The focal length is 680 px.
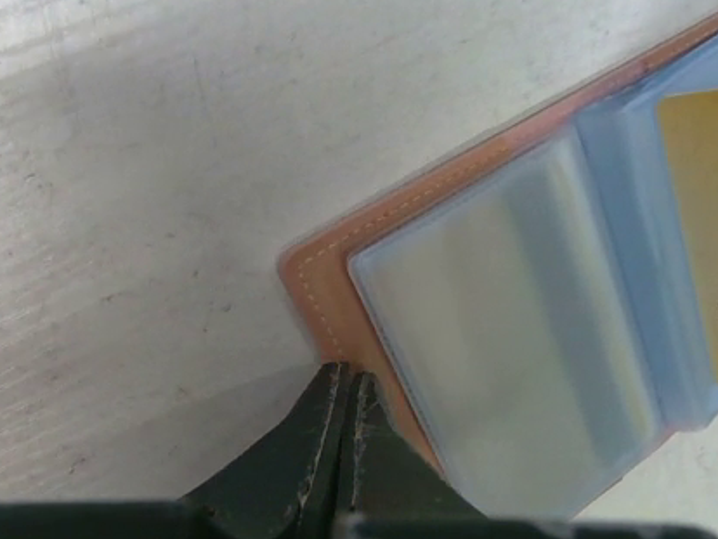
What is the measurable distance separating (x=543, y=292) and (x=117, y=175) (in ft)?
0.332

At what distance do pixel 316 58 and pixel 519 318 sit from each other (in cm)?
7.7

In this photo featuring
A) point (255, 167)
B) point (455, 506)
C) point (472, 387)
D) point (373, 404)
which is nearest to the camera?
point (455, 506)

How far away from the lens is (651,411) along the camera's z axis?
18.8cm

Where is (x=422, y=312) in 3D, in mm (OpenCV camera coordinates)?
(15, 10, 156)

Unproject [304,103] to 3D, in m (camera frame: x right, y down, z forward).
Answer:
(-0.011, -0.033, 0.140)

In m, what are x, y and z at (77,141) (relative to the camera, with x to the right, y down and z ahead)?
(-0.051, -0.023, 0.126)

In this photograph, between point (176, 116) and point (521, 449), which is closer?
point (176, 116)

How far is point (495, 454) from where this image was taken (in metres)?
0.172

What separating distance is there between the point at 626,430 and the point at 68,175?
154 mm

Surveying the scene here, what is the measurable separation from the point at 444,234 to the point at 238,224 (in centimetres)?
4.5

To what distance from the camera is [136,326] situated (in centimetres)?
13.6

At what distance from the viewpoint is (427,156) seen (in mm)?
152

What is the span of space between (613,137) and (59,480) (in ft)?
0.465

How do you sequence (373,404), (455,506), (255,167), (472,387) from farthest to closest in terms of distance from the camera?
1. (472,387)
2. (255,167)
3. (373,404)
4. (455,506)

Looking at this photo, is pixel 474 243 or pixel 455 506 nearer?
pixel 455 506

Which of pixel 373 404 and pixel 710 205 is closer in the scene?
pixel 373 404

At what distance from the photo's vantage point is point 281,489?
81 millimetres

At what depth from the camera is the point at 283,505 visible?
7.6cm

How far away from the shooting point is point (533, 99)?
0.159 meters

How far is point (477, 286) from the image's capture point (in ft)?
0.524

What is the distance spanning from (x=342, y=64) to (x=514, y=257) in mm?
60

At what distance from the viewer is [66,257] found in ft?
0.424
